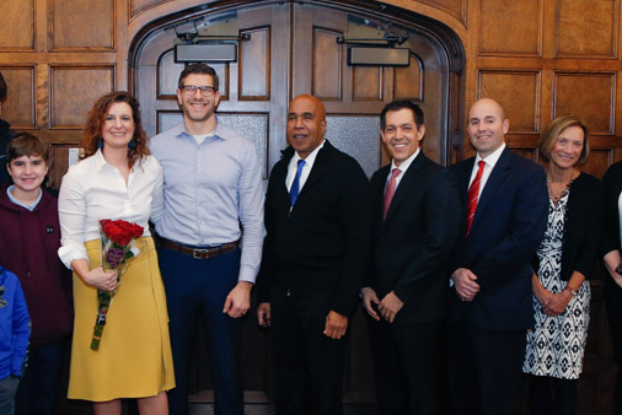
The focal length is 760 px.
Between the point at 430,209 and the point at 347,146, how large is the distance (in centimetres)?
93

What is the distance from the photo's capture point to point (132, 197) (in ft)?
10.8

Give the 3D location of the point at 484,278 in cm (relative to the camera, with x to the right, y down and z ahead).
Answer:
(77, 32, 352)

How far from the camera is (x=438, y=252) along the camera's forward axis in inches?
136

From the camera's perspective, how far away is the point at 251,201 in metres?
3.56

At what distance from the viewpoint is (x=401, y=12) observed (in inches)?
164

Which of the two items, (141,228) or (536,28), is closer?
(141,228)

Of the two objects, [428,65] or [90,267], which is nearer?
[90,267]

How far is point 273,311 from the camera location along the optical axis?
3606 millimetres

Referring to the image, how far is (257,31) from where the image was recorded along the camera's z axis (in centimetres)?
415

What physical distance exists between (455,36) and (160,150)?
171 cm

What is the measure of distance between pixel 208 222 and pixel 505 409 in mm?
1616

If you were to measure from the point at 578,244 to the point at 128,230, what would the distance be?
2102 mm

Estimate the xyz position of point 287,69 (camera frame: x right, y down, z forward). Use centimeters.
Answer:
(-13, -74, 415)

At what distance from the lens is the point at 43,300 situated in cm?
319

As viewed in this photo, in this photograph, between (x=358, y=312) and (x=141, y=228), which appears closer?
(x=141, y=228)

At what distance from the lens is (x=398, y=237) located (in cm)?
353

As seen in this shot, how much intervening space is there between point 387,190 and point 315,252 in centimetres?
48

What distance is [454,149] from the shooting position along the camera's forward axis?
168 inches

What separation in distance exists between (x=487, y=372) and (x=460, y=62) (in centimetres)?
165

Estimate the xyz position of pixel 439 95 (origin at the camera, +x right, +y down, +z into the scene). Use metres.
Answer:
(0.70, -0.62, 4.35)
